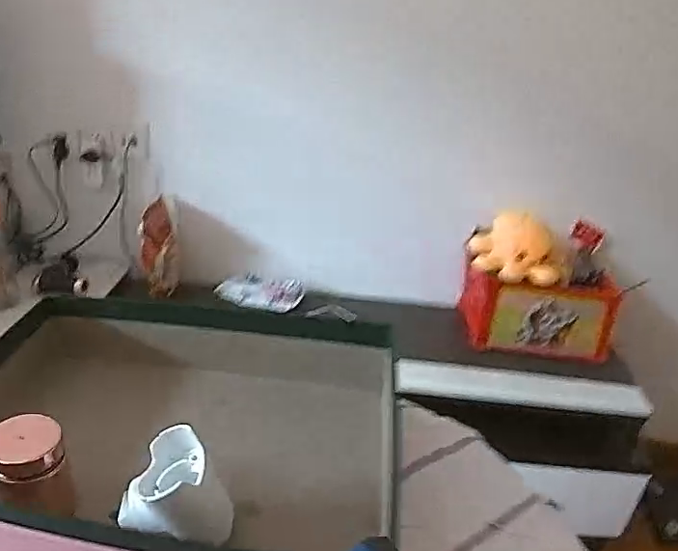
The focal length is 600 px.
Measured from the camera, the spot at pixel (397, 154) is 1.287 m away.
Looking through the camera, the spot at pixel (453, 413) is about 1.092 m away.
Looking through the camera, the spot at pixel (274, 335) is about 0.440 m away.
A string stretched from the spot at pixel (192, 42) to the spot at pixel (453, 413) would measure 0.915 m.
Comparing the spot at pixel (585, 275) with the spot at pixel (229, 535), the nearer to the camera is the spot at pixel (229, 535).
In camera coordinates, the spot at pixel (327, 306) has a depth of 1.321 m.
